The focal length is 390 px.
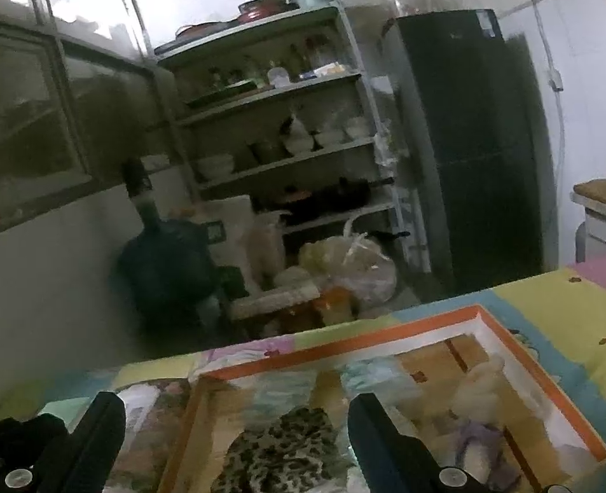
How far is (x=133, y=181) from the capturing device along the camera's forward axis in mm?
986

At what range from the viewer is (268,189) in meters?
2.194

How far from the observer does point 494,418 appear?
20.2 centimetres

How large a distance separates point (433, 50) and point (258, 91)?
0.880 meters

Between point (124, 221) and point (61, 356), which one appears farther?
point (124, 221)

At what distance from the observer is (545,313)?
0.376m

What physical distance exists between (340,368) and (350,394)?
0.257ft

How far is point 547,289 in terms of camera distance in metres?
0.423

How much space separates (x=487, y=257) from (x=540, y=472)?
6.236ft

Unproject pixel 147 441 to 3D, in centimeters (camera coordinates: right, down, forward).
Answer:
(-11.6, 14.8, 25.5)

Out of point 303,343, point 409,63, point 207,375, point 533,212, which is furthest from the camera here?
point 533,212

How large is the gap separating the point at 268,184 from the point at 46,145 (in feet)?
4.434

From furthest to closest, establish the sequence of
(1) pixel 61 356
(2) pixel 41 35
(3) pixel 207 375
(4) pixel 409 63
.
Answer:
(4) pixel 409 63, (2) pixel 41 35, (1) pixel 61 356, (3) pixel 207 375

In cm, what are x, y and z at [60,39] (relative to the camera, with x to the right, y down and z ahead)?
(-80.5, -77.1, 105.5)

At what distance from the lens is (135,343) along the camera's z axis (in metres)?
1.005

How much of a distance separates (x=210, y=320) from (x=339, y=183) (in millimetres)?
1336

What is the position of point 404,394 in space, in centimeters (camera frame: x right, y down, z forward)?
(7.8, 10.6, 26.8)

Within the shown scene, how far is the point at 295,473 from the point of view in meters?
0.217

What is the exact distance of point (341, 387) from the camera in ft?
1.153

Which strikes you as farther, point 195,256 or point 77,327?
point 195,256

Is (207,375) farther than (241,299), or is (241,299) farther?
(241,299)

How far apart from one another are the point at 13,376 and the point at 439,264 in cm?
204.7

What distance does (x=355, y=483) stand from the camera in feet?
0.672
